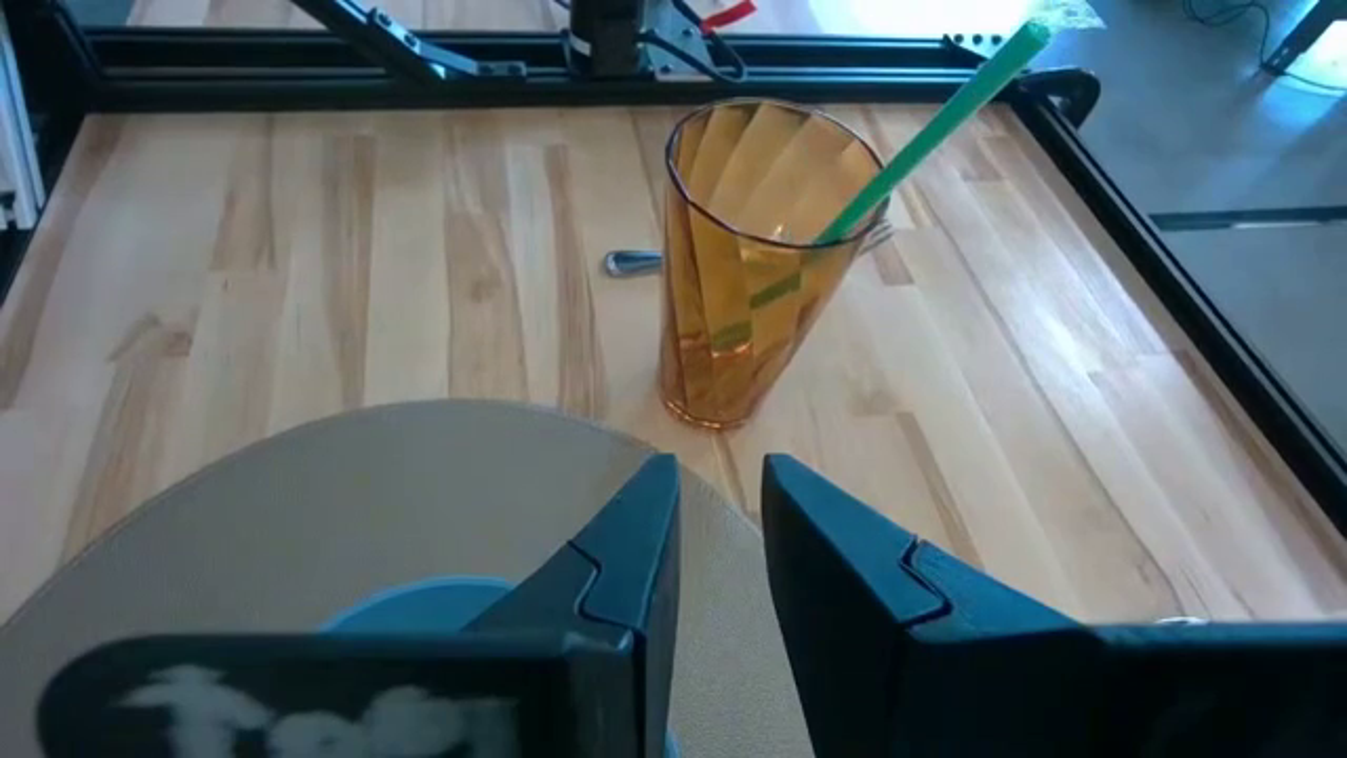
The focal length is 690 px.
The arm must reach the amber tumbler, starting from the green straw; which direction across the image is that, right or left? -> left
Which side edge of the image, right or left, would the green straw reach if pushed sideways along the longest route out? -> left
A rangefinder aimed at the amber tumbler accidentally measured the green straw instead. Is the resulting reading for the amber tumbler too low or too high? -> too low
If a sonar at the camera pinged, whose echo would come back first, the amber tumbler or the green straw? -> the green straw
